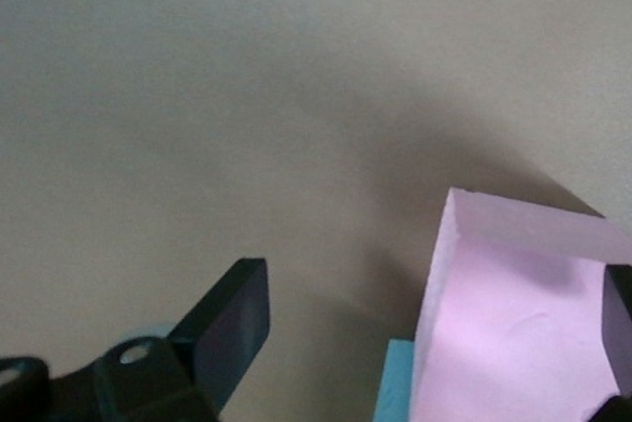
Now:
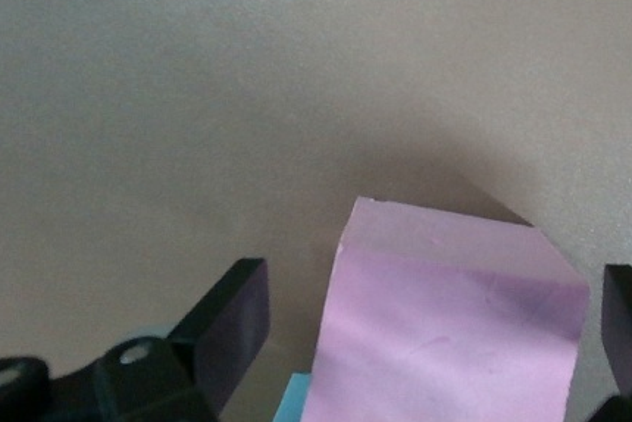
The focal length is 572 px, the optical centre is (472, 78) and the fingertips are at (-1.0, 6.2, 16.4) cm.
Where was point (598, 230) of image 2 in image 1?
out of view
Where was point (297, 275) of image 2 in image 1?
[398, 254]
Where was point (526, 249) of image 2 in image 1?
[606, 238]
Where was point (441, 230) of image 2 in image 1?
[530, 219]
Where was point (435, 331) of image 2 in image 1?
[534, 307]
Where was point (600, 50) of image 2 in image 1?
out of view
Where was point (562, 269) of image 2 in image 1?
out of view
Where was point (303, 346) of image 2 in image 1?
[404, 316]
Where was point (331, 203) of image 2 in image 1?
[425, 192]
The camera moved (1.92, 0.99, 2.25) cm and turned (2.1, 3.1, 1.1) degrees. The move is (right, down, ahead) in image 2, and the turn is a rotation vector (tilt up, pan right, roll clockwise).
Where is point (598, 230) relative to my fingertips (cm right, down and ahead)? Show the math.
In image 1: out of view, so can't triangulate
Depth ≈ 20.2 cm
Right of the camera = (x - centre x) · depth / focal length = (598 - 472) · 20.2 / 572 = 4.4 cm
Down from the camera = (y - centre y) · depth / focal length = (230 - 78) · 20.2 / 572 = 5.4 cm
From the fingertips = (right, down, depth) - fingertips = (4.4, 5.4, 20.2) - (-1.0, 6.2, 16.4) = (5.4, -0.8, 3.8) cm
Is that point where the fingertips would close? no
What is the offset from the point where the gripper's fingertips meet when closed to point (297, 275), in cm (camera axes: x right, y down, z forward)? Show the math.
In image 1: (398, 254)
Lens distortion: small
Corrected for the turn = (398, 254) rotated by (-2.1, -3.1, -1.1) degrees = (369, 281)
Disparity in x = 369 - 297 = 72 px
Pixels from centre = 369 - 472 = -103 px
Depth = (focal length · move right - pixels from centre · move ahead) / disparity = (572 · 1.92 - (-103) · 2.25) / 72 = (1098.24 - (-231.75)) / 72 = 1329.99 / 72 = 18.5 cm
Right of the camera = (x - centre x) · depth / focal length = (297 - 472) · 18.5 / 572 = -5.7 cm
Down from the camera = (y - centre y) · depth / focal length = (275 - 78) · 18.5 / 572 = 6.4 cm
From the fingertips = (right, down, depth) - fingertips = (-5.7, 6.4, 18.5) - (-1.0, 6.2, 16.4) = (-4.7, 0.2, 2.1) cm
Is that point where the fingertips would close? no
